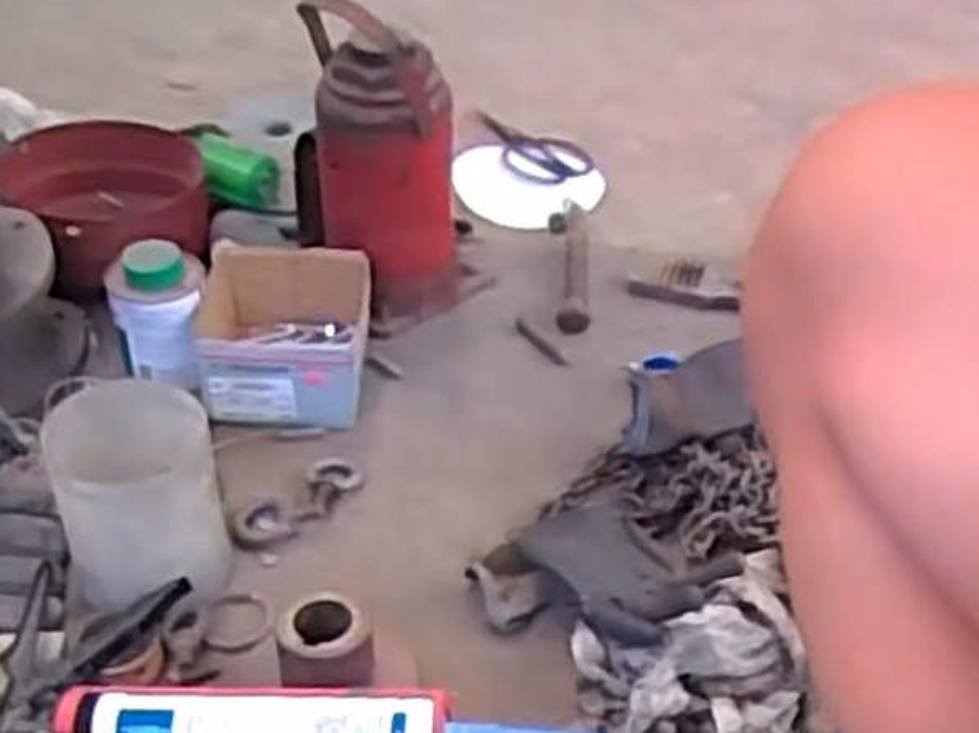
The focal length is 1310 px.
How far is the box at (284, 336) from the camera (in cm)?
116.0
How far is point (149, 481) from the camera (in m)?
0.91
